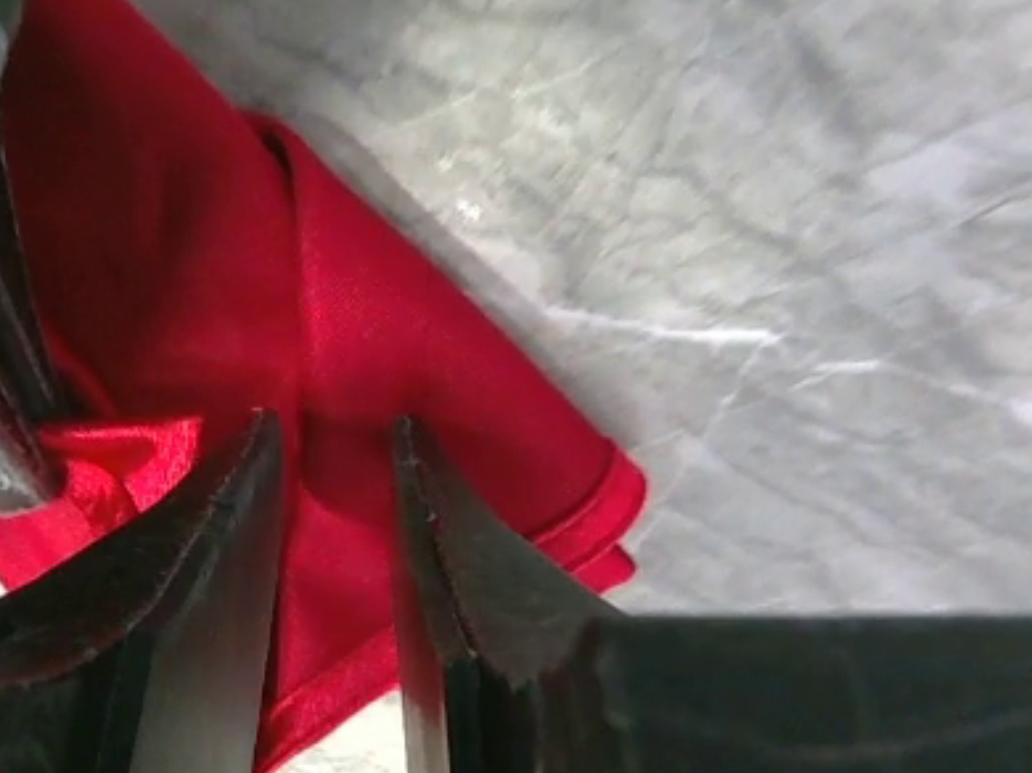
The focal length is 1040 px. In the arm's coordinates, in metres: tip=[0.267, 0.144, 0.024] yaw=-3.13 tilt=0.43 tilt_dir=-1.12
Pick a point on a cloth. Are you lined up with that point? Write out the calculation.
Cloth: pixel (215, 279)
Spot straight below the gripper: (335, 428)
Offset right in the picture ~ -0.018 m
Offset up in the picture ~ 0.021 m
Picture right, in the arm's axes = (cos(yaw), sin(yaw)) = (cos(-3.13), sin(-3.13)) = (-1.000, -0.012)
Picture up, in the arm's axes = (-sin(yaw), cos(yaw)) = (0.012, -1.000)
Move = offset right * picture right + offset up * picture up = -0.018 * (-1.000, -0.012) + 0.021 * (0.012, -1.000) = (0.018, -0.021) m
Goal = tip + move = (0.267, 0.144) + (0.018, -0.021) = (0.285, 0.123) m
Distance to move = sqrt(0.018**2 + (-0.021)**2) = 0.028 m
Lined up (within 0.02 m)? 0.028 >= 0.02, so no
